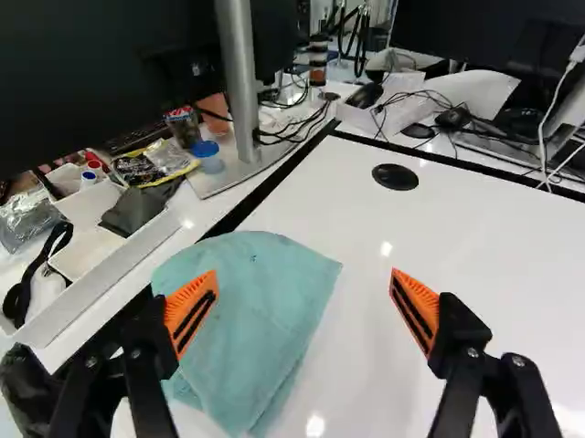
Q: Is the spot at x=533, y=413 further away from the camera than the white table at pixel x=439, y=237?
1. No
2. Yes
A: 1
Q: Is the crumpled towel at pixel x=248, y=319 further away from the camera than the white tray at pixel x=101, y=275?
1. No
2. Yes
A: 1
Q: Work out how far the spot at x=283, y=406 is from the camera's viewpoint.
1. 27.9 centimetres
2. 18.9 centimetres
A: 2
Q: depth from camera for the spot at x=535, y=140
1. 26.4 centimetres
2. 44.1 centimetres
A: 2
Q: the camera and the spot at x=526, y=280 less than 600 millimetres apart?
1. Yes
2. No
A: 1
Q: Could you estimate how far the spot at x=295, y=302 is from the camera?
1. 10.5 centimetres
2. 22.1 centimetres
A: 2
